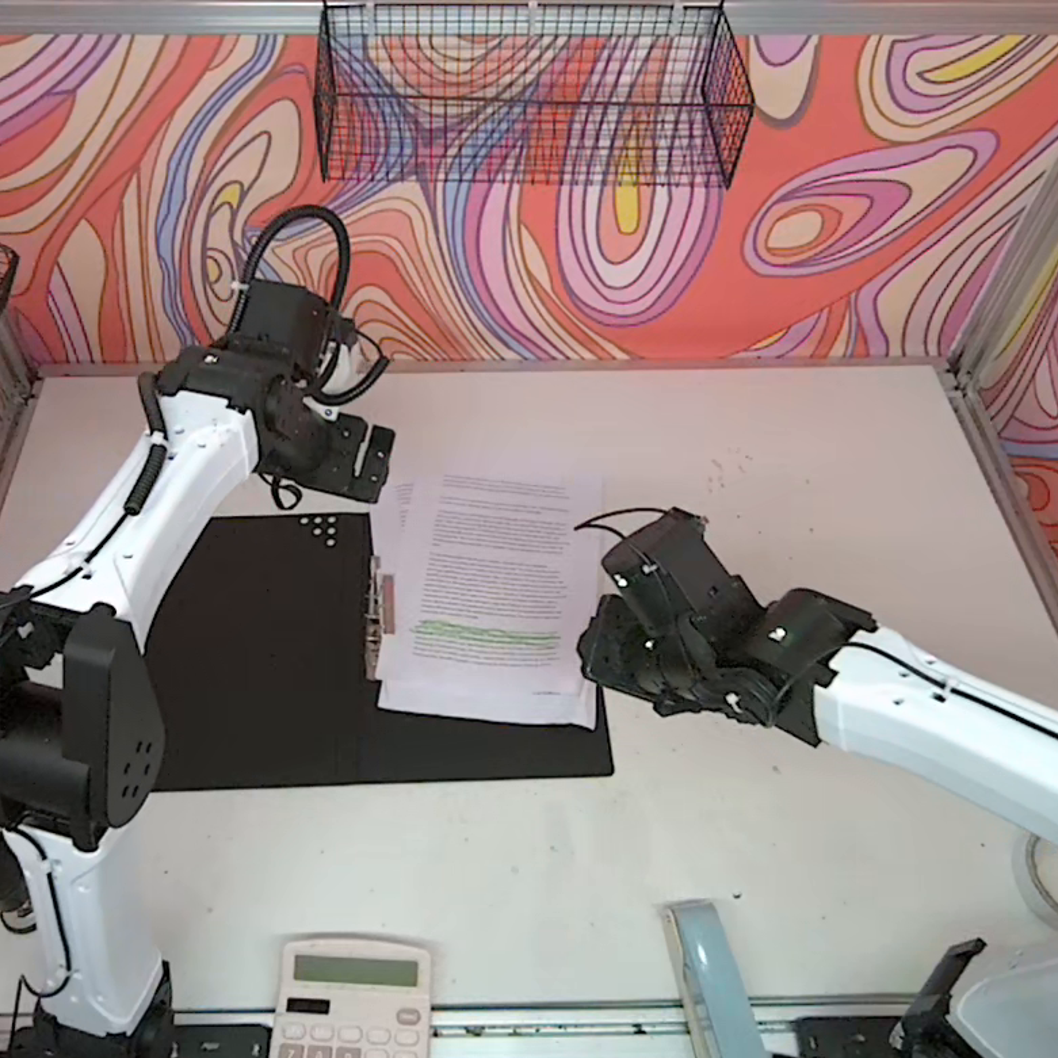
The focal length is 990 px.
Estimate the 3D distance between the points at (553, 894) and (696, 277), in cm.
71.5
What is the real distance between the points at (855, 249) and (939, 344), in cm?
22.2
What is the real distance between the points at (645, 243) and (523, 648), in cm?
49.7
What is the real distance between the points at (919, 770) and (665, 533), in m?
0.199
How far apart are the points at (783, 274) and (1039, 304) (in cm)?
29.2
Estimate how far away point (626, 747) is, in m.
0.922
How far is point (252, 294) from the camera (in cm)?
73.1
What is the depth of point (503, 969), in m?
0.799
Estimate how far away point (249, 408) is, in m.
0.633
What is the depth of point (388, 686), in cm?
95.3
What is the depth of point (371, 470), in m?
0.838
